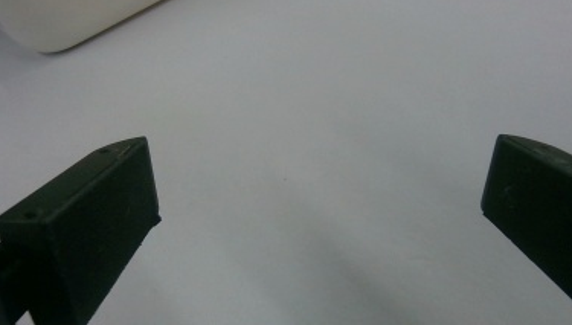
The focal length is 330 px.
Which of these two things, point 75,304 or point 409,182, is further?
point 409,182

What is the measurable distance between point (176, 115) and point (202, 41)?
0.094m

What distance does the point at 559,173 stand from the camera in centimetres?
6.8

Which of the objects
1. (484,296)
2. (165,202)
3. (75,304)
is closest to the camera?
(75,304)

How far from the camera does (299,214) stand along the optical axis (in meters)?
0.179

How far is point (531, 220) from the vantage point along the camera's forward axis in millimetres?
74

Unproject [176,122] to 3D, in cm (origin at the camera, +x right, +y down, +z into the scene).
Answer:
(-7.7, -2.8, 23.6)

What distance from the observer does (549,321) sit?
0.133m

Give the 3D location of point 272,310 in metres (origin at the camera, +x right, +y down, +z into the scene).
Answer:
(-0.006, 0.067, 0.151)

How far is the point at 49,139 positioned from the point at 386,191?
235 mm

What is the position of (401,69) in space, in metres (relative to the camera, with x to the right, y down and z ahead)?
(0.086, -0.069, 0.242)

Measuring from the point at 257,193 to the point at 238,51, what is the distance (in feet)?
0.483

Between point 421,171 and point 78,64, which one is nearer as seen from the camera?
point 421,171

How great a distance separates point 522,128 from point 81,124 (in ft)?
0.980

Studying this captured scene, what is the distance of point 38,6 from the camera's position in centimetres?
27.9

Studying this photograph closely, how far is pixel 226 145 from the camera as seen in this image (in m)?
0.216

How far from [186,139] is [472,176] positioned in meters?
0.177

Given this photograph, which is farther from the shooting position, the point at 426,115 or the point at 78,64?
the point at 78,64

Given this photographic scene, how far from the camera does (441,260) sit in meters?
0.154

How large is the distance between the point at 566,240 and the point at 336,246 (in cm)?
10.7

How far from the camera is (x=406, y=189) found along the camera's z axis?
17.9 centimetres

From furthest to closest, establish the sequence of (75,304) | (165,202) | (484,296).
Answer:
(165,202), (484,296), (75,304)

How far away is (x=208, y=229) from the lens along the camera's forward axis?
18.1cm
